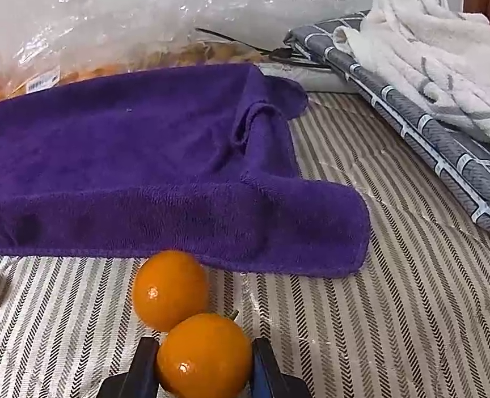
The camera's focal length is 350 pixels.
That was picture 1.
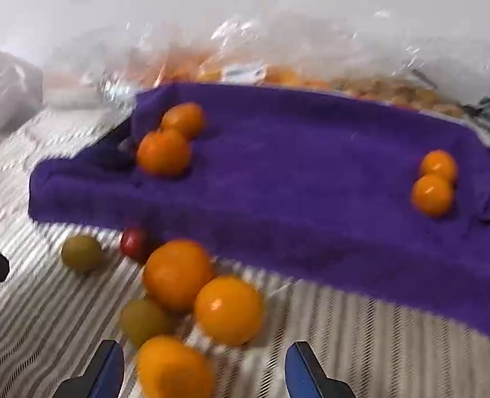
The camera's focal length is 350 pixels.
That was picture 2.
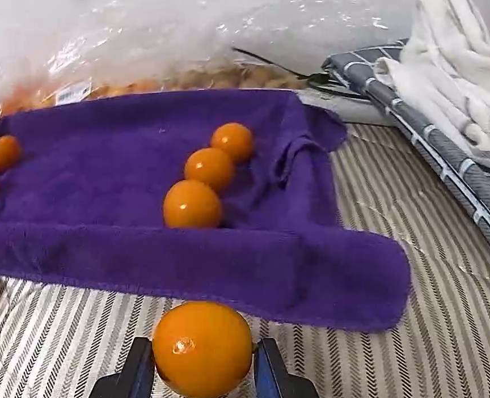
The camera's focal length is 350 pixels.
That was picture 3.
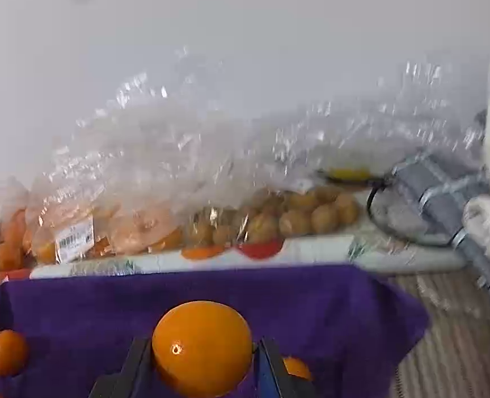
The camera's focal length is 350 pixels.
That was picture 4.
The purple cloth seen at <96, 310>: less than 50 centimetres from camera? yep
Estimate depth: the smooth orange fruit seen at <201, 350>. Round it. 10 centimetres
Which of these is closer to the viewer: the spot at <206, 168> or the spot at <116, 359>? the spot at <116, 359>
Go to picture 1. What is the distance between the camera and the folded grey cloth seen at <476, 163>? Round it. 19 centimetres
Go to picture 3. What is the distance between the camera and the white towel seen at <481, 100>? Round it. 21 centimetres
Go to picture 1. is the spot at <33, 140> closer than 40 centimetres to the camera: yep
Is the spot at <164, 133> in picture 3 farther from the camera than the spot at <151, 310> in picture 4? yep
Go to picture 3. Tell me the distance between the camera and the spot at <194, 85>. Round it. 38 centimetres
